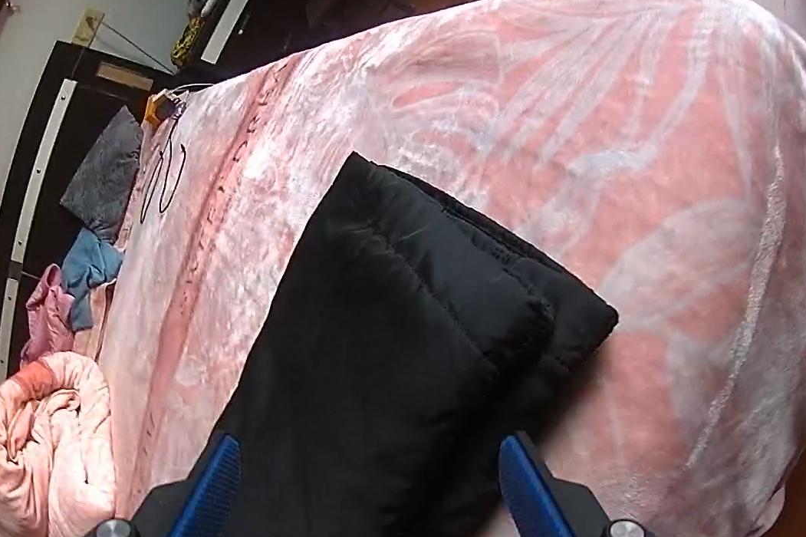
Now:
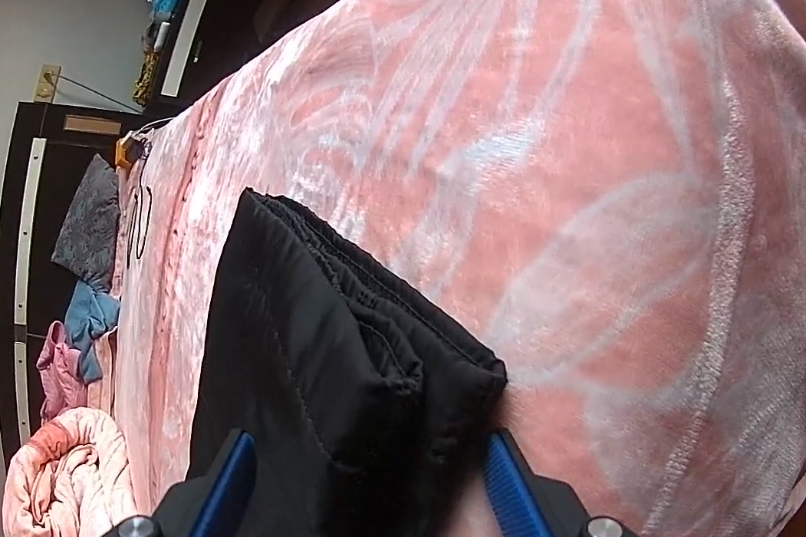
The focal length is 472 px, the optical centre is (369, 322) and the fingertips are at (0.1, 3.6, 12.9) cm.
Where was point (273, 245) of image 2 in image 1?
[397, 201]
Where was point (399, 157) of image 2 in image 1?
[528, 151]
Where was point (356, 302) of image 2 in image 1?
[492, 255]
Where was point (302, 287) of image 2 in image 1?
[441, 237]
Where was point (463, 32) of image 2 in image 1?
[593, 67]
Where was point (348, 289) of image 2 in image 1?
[481, 244]
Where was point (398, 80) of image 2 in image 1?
[528, 90]
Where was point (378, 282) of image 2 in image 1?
[511, 241]
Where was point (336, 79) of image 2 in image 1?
[450, 75]
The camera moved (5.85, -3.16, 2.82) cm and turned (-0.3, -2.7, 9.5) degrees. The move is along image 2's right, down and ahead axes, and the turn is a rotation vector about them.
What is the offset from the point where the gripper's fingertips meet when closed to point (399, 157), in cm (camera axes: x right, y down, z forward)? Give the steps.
In image 1: (528, 151)
Lens distortion: too large to triangulate
Depth by eye ≈ 17.1 cm
Right of the camera ≈ 1.1 cm
Down from the camera ≈ -6.3 cm
From the fingertips = (right, down, depth) - fingertips = (1.1, -6.3, 17.1) - (0.1, 3.6, 12.9) = (1.0, -9.9, 4.2) cm
Would closing now pinch that exact spot? no
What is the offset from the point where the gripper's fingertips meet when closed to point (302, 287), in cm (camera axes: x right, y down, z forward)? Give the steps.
In image 1: (441, 237)
Lens distortion: small
With the camera's turn undone = (441, 237) rotated by (0.3, 2.7, -9.5) degrees = (449, 221)
Disparity in x = 449 - 302 = 147 px
Pixels from centre = 449 - 369 = 80 px
Depth = (focal length × move right - pixels from centre × move ahead) / disparity = (472 × 5.85 - 80 × 2.82) / 147 = (2761.2 - 225.6) / 147 = 2535.6 / 147 = 17.2 cm
Right of the camera = (x - centre x) × depth / focal length = (302 - 369) × 17.2 / 472 = -2.4 cm
Down from the camera = (y - centre y) × depth / focal length = (287 - 322) × 17.2 / 472 = -1.3 cm
From the fingertips = (right, down, depth) - fingertips = (-2.4, -1.3, 17.2) - (0.1, 3.6, 12.9) = (-2.5, -4.9, 4.3) cm
Would closing now pinch that exact spot? no
